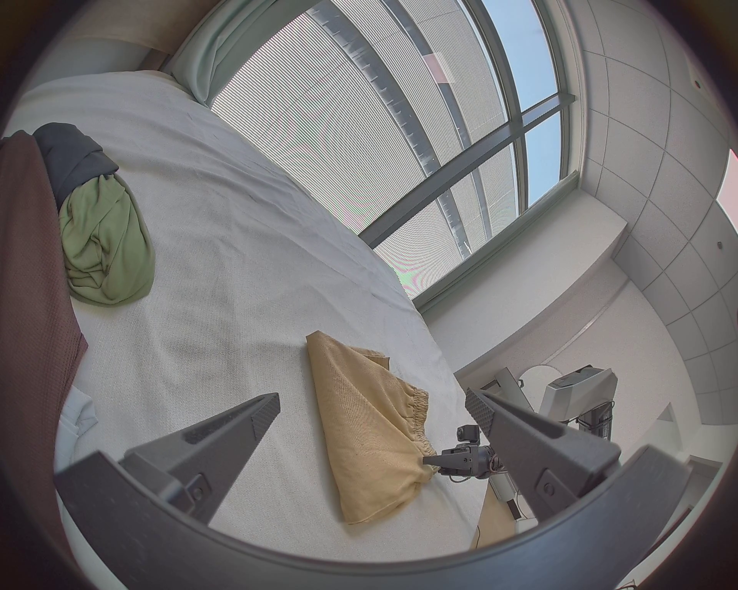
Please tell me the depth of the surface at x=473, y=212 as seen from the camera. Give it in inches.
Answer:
about 63.8 inches
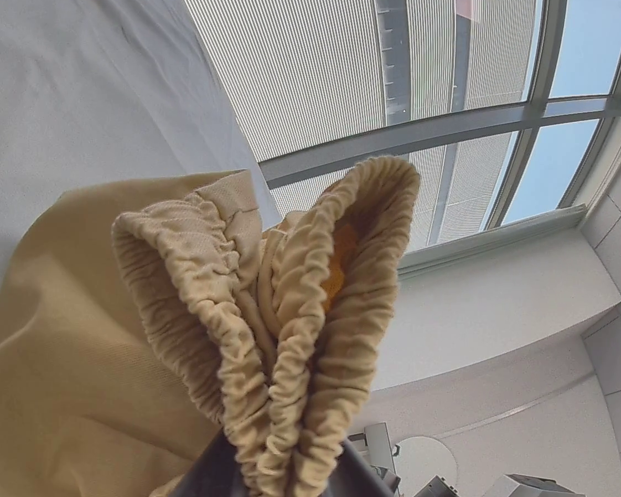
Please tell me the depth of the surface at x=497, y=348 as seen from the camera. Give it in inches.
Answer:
about 71.7 inches
